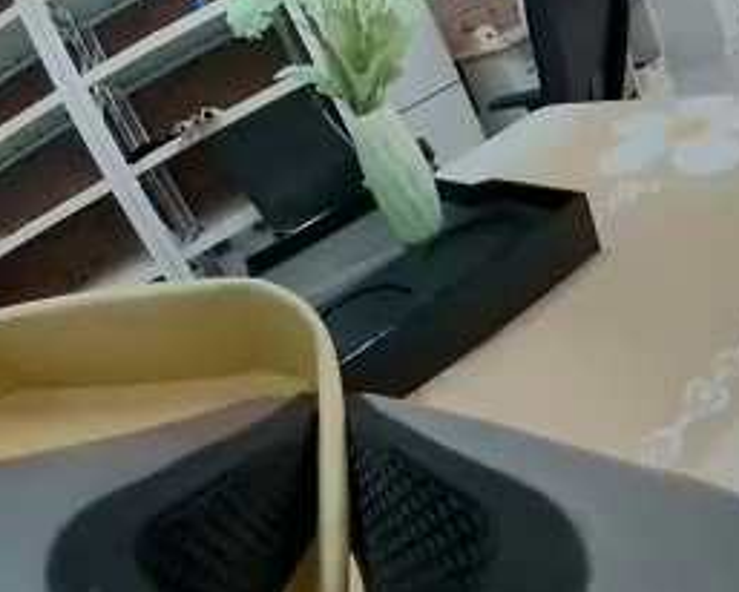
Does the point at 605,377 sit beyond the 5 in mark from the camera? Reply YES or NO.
YES.
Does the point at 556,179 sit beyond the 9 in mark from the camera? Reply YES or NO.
YES.
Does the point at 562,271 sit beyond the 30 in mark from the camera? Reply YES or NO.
NO.
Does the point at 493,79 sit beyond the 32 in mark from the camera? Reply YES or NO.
YES.
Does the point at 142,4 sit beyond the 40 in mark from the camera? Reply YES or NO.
YES.
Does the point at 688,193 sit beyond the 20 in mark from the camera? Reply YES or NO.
NO.
